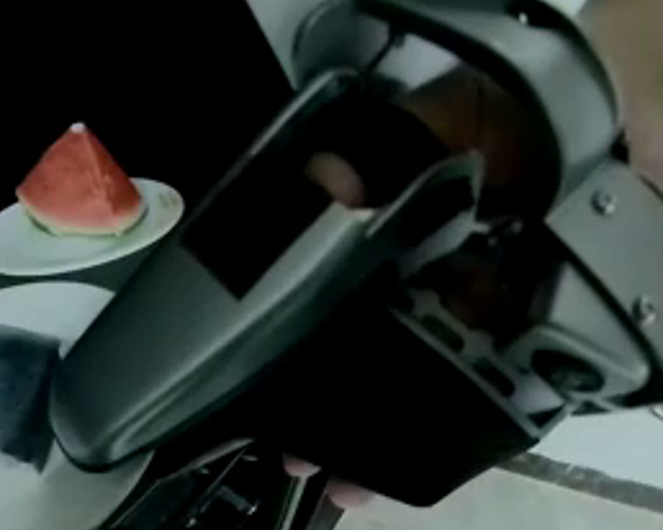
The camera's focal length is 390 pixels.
nearer item, the watermelon at (x=78, y=181) vs the spot at (x=361, y=196) = The spot at (x=361, y=196)
viewer distance to the spot at (x=350, y=207) = 9.7 centimetres
estimated 3D distance, the spot at (x=350, y=207) to the watermelon at (x=78, y=181) = 18.1 centimetres
the spot at (x=386, y=37) camera range = 10.9 centimetres
3D distance between the spot at (x=65, y=212) and the spot at (x=361, y=196) = 19.0 centimetres
foreground pick, the spot at (x=376, y=258) vs the spot at (x=21, y=237) = The spot at (x=376, y=258)
